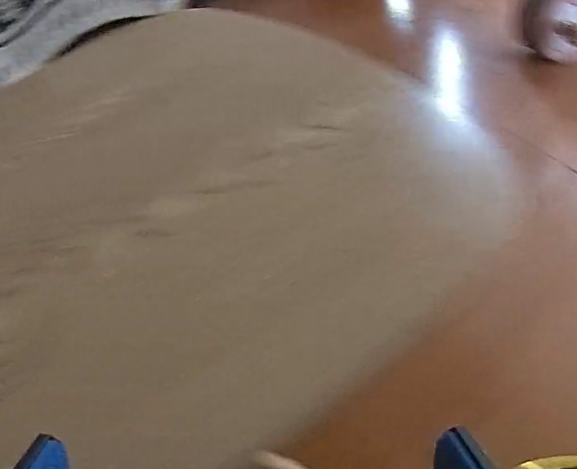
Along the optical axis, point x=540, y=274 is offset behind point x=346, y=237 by 49.6 cm.
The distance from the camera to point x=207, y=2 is 192.5 cm.
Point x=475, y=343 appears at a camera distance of 68.1 cm.
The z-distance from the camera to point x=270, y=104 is 35.5 cm.
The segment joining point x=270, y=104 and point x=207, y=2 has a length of 182.8 cm.
